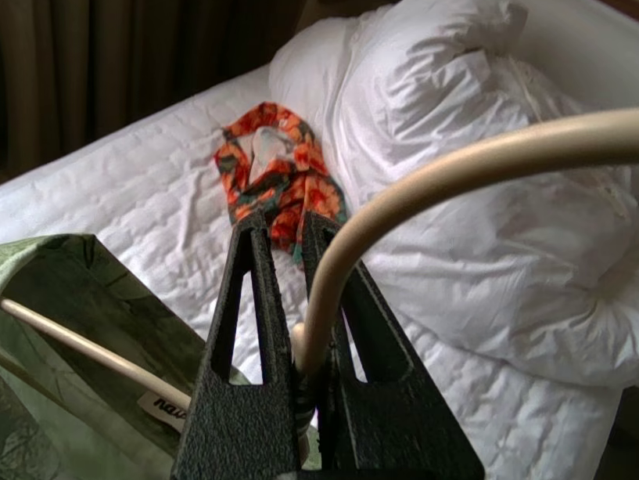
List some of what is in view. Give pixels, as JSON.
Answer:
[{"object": "hanger", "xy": [450, 171]}, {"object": "pillow", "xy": [490, 197]}]

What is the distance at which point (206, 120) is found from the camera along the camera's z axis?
122.1 cm

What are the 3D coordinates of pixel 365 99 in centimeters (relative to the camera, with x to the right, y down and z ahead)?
(8.9, -28.5, 104.8)

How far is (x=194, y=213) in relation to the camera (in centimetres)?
103.1

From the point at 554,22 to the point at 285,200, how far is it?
792mm

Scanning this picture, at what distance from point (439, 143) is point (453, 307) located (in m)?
0.306

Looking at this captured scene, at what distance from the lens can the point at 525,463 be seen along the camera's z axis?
3.021ft

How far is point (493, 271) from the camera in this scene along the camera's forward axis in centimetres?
96.3

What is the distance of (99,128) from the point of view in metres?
1.781

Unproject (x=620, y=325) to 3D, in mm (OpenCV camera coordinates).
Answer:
(576, 166, 1051)

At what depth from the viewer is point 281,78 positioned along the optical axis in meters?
1.290

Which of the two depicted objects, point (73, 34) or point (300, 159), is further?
point (73, 34)

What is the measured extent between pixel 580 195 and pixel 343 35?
63.4 centimetres

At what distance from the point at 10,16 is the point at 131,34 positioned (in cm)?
40.0

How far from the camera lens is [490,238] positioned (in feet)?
3.115

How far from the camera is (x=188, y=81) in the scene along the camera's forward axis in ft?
6.644

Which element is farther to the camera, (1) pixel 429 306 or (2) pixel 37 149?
(2) pixel 37 149
